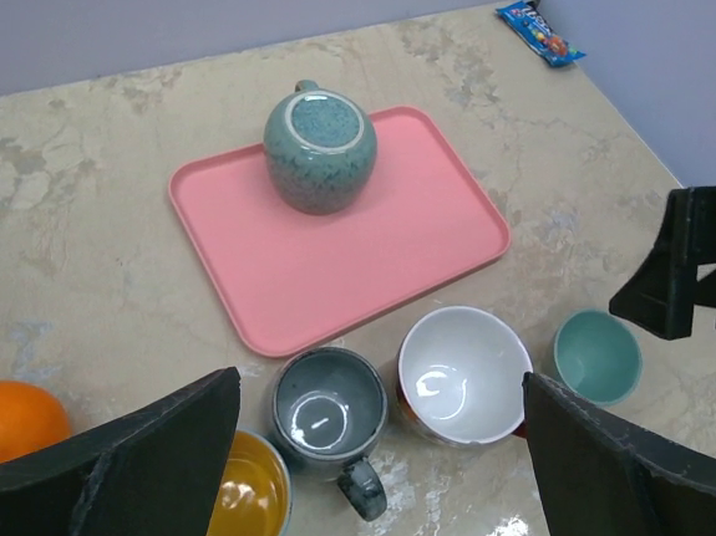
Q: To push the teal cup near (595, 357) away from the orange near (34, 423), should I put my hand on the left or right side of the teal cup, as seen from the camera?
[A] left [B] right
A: A
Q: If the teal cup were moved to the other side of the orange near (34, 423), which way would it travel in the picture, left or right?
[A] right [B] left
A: B
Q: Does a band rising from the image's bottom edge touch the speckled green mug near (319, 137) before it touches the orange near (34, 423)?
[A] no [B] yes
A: A
